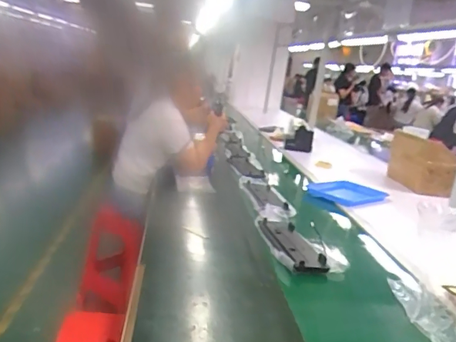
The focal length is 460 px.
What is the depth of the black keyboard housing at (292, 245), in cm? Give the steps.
Opposite edges: (259, 217), (317, 272)
True size ~ 23.6 cm
Size in the image = sqrt((317 - 259)**2 + (272 - 217)**2) = 80 px
Depth = focal length * true size / size in the image = 460 * 23.6 / 80 = 135.7 cm
